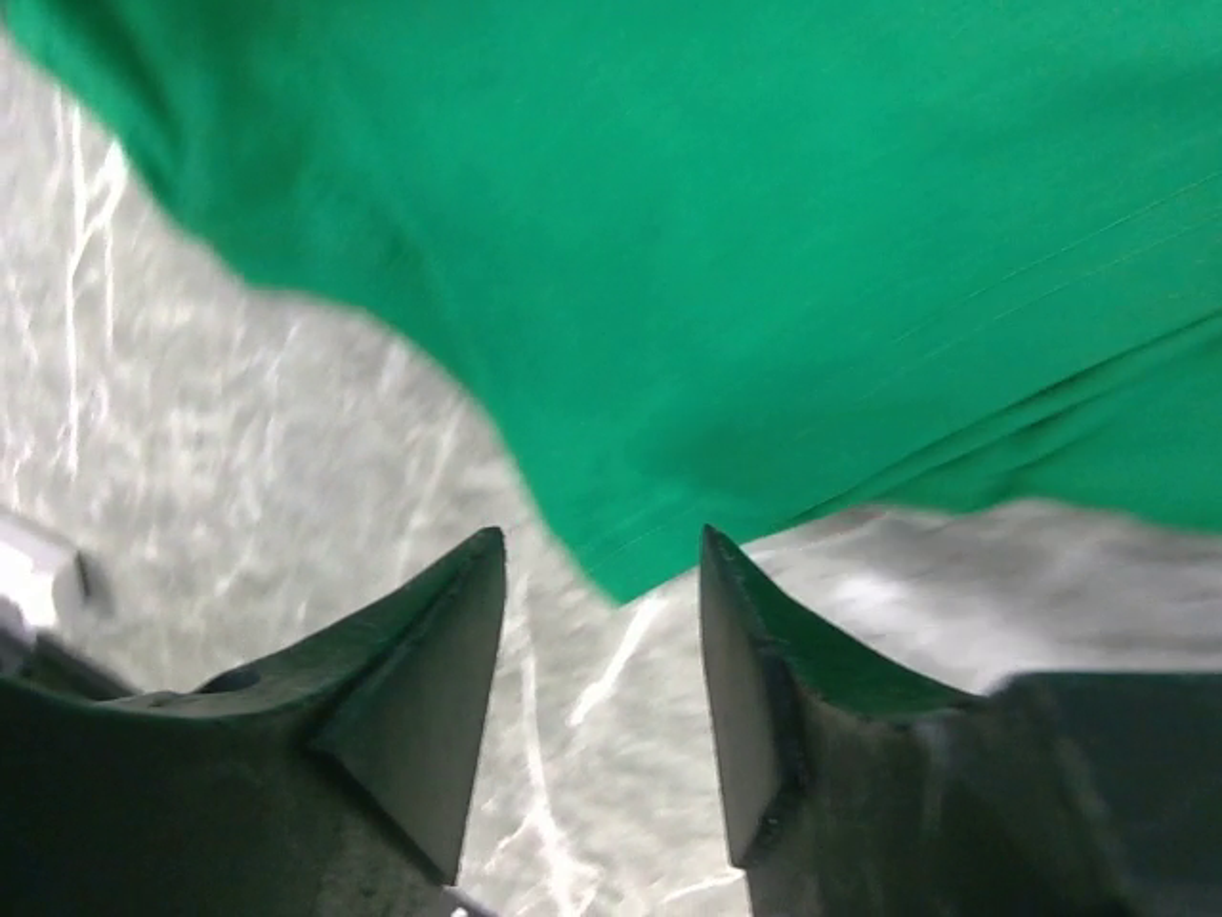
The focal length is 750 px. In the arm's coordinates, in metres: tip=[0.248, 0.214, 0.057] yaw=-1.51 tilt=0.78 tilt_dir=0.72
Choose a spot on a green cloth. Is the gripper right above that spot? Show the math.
Green cloth: at (760, 266)
Spot straight below the gripper: (694, 491)
Gap right in the image ≈ 0.014 m
Gap up in the image ≈ 0.053 m
Image right, in the arm's axes = (cos(yaw), sin(yaw)) = (cos(-1.51), sin(-1.51)) = (0.061, -0.998)
Image up, in the arm's axes = (-sin(yaw), cos(yaw)) = (0.998, 0.061)
Move = gap right * image right + gap up * image up = 0.014 * (0.061, -0.998) + 0.053 * (0.998, 0.061) = (0.054, -0.011) m
Goal = tip + move = (0.248, 0.214) + (0.054, -0.011) = (0.302, 0.203) m
Distance to move = sqrt(0.054^2 + (-0.011)^2) = 0.055 m
Lined up (within 0.02 m)? 0.055 >= 0.02, so no
